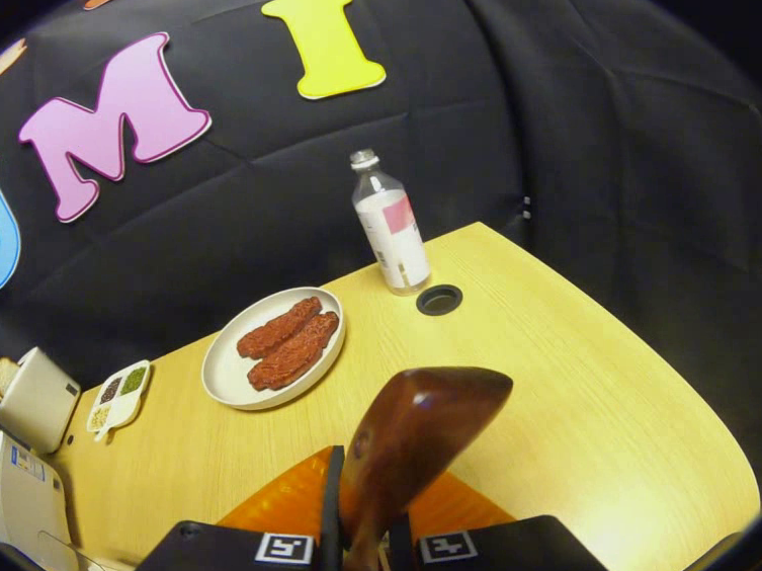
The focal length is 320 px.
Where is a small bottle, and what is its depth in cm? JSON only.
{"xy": [381, 198], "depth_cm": 31.6}
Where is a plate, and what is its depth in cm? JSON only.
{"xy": [227, 386], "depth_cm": 35.4}
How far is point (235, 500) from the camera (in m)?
0.23
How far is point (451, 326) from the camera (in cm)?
31.9
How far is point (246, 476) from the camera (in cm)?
25.1
